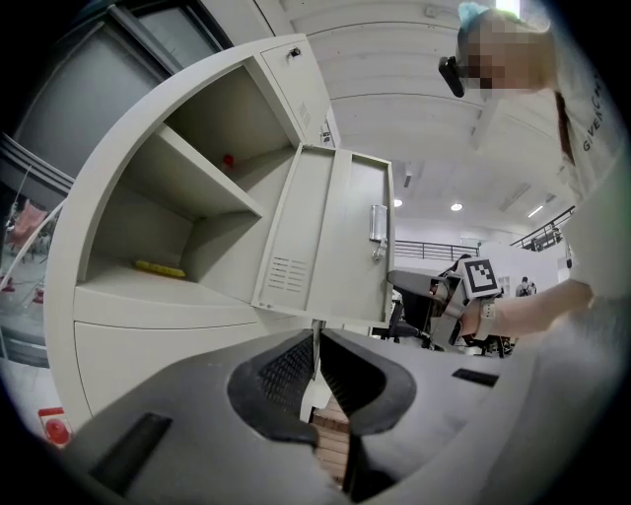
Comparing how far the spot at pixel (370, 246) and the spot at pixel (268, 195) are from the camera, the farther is the spot at pixel (268, 195).
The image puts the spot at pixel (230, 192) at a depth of 254 mm.
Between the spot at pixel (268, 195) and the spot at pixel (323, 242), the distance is 189 mm.
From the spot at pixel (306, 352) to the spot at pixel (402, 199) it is 6687 mm.
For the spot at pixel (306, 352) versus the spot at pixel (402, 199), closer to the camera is the spot at pixel (306, 352).
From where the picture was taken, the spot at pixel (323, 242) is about 303 mm away.
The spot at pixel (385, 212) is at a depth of 327 mm.
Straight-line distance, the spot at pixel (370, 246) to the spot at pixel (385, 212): 98 mm.
